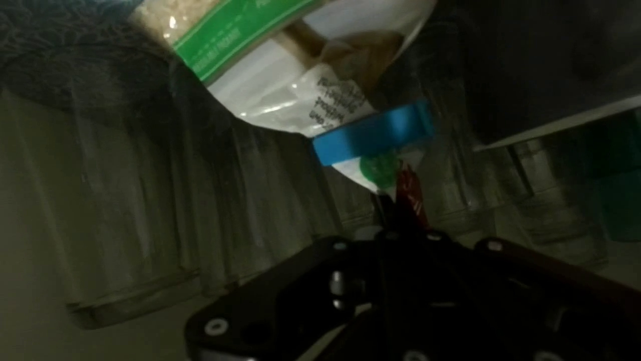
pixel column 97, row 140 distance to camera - 205 millimetres
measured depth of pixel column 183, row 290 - 216 millimetres
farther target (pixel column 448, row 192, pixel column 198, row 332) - pixel column 448, row 192
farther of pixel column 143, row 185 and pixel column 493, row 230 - pixel column 493, row 230
